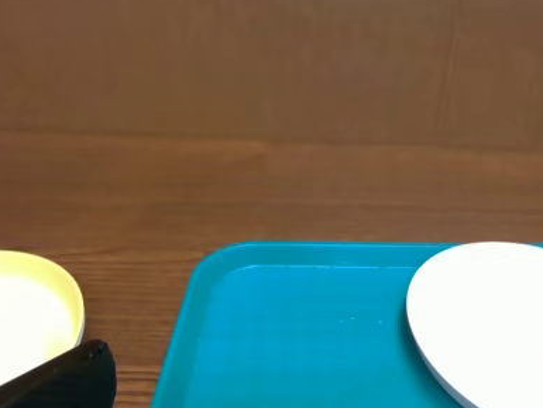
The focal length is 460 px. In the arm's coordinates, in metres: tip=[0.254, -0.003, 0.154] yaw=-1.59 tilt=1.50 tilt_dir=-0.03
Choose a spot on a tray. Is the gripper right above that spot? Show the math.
Tray: pixel (296, 377)
Where the gripper would land: below the picture
Gap right in the picture ≈ -0.013 m
Gap up in the picture ≈ 0.128 m
Picture right, in the arm's axes = (cos(yaw), sin(yaw)) = (cos(-1.59), sin(-1.59)) = (-0.019, -1.000)
Picture up, in the arm's axes = (-sin(yaw), cos(yaw)) = (1.000, -0.019)
Move = gap right × picture right + gap up × picture up = -0.013 × (-0.019, -1.000) + 0.128 × (1.000, -0.019) = (0.128, 0.011) m
New position = tip + move = (0.254, -0.003) + (0.128, 0.011) = (0.382, 0.008) m
Length of the move = √(0.128² + 0.011²) = 0.128 m
Lined up (within 0.02 m)? 0.128 ≥ 0.02, so no
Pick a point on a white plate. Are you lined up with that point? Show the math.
White plate: pixel (509, 301)
Where the gripper would land: below the picture
Gap right in the picture ≈ 0.145 m
Gap up in the picture ≈ 0.200 m
Picture right, in the arm's axes = (cos(yaw), sin(yaw)) = (cos(-1.59), sin(-1.59)) = (-0.019, -1.000)
Picture up, in the arm's axes = (-sin(yaw), cos(yaw)) = (1.000, -0.019)
Move = gap right × picture right + gap up × picture up = 0.145 × (-0.019, -1.000) + 0.200 × (1.000, -0.019) = (0.197, -0.149) m
New position = tip + move = (0.254, -0.003) + (0.197, -0.149) = (0.451, -0.152) m
Length of the move = √(0.197² + (-0.149)²) = 0.247 m
Lined up (within 0.02 m)? 0.247 ≥ 0.02, so no
